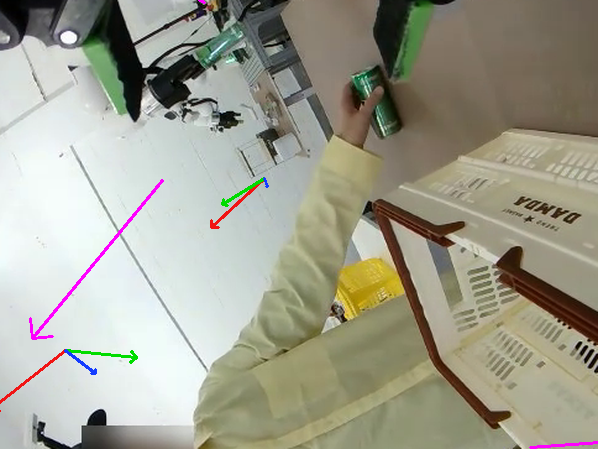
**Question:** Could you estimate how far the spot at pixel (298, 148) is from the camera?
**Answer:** The camera depth at the spot at pixel (298, 148) is 2.82 m.

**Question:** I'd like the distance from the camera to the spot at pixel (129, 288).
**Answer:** Measured from the camera, the spot at pixel (129, 288) is 4.39 m away.

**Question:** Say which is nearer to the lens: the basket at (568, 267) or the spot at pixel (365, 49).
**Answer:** Comparing how far the basket at (568, 267) and the spot at pixel (365, 49) are from the camera, the nearer is the basket at (568, 267).

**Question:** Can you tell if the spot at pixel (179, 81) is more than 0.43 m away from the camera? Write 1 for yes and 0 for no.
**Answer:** 1

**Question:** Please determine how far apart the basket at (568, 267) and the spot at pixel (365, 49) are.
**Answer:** From the basket at (568, 267) to the spot at pixel (365, 49) it is 0.65 m.

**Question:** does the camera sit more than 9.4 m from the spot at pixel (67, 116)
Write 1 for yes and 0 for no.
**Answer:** 0

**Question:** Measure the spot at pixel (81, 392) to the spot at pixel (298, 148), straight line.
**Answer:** The direct distance between the spot at pixel (81, 392) and the spot at pixel (298, 148) works out to 3.64 m.

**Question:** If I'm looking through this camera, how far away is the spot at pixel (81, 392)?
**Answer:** Seen from the camera, the spot at pixel (81, 392) lies at a depth of 4.28 m.

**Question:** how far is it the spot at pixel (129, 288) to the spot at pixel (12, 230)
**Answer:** The spot at pixel (129, 288) and the spot at pixel (12, 230) are 1.39 m apart.

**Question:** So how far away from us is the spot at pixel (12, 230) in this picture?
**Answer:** The spot at pixel (12, 230) is at a depth of 3.96 m.

